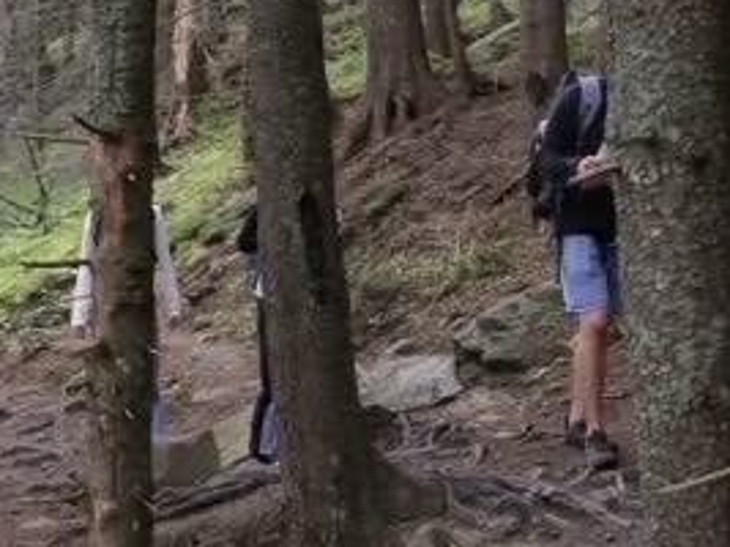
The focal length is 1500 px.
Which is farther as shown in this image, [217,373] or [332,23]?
[332,23]

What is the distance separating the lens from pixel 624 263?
372 cm

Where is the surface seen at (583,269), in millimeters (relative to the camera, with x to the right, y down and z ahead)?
(1044, -20, 7096)

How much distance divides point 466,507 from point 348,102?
13.4m

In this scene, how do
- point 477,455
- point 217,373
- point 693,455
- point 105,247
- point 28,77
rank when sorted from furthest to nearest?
point 28,77 → point 217,373 → point 477,455 → point 105,247 → point 693,455

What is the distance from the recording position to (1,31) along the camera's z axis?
41093mm

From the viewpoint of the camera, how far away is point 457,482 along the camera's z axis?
7.14 metres

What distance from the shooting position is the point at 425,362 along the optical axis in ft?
33.6

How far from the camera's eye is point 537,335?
9773 mm

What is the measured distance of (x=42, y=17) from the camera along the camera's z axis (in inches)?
1224

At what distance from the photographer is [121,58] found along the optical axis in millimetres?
4874

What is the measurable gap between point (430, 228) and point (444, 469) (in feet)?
17.8

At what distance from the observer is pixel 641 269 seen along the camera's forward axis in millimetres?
3648

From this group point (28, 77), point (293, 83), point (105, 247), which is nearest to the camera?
point (105, 247)

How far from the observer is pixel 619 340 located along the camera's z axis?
9.44 meters

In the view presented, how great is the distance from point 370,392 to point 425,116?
5839 millimetres

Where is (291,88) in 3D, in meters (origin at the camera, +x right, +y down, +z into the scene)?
(-0.31, -0.78, 6.40)

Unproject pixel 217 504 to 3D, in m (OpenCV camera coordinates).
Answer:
(-0.76, 1.19, 7.82)

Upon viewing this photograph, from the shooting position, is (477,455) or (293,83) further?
(477,455)

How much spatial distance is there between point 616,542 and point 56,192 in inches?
908

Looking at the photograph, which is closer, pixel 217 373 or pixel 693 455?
pixel 693 455

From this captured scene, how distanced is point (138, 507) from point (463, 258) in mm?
7295

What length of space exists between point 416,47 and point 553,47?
3.04 metres
